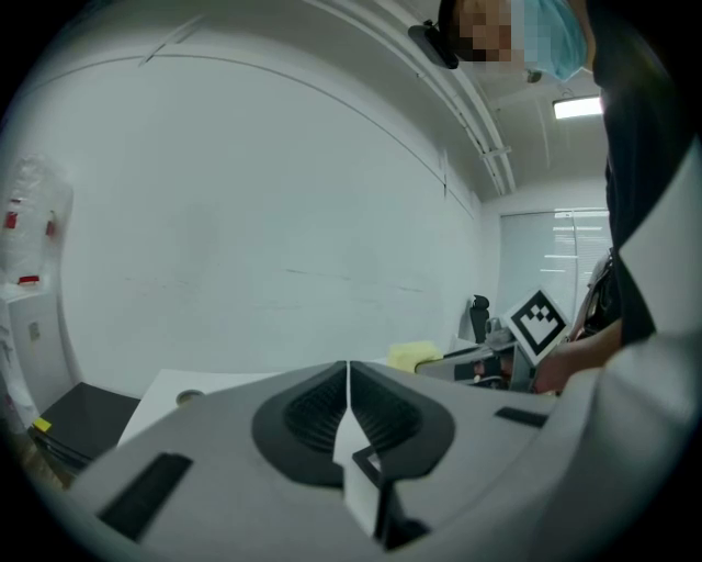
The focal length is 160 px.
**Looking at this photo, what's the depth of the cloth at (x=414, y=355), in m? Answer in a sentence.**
Measured from the camera, the cloth at (x=414, y=355) is 0.207 m away.

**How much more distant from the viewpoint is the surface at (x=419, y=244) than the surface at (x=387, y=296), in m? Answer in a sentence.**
The depth gap between the surface at (x=387, y=296) and the farther surface at (x=419, y=244) is 0.160 m.

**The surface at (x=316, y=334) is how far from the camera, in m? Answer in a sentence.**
The surface at (x=316, y=334) lies at roughly 0.750 m from the camera.

